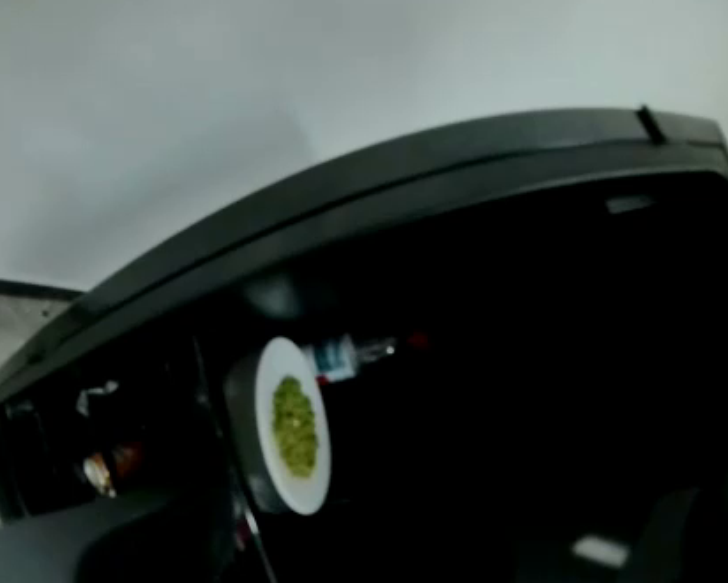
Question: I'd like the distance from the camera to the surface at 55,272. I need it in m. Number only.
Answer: 0.353

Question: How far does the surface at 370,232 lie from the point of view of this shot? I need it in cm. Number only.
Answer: 10.0

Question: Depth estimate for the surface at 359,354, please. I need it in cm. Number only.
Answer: 35.3

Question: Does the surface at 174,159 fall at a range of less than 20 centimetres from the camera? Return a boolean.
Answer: False

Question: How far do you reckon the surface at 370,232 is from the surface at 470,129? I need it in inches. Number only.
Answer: 2.3

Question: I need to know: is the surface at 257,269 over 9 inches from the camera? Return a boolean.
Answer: False

